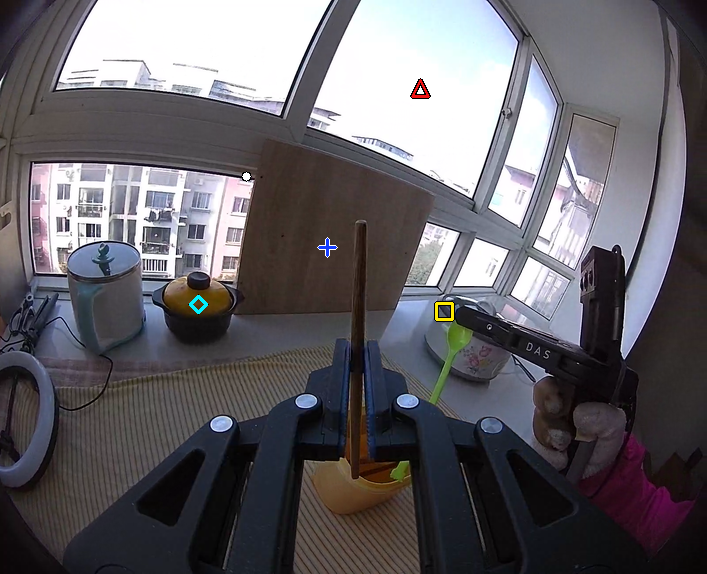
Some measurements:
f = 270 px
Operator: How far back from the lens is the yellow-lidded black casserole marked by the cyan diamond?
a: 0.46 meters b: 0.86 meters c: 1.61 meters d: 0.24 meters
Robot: a: 0.46 meters
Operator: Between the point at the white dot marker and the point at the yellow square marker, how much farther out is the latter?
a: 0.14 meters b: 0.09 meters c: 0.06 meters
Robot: a: 0.14 meters
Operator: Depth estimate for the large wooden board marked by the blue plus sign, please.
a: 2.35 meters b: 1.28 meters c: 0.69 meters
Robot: c: 0.69 meters
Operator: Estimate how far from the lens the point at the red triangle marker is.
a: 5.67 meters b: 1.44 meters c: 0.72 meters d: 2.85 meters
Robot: c: 0.72 meters
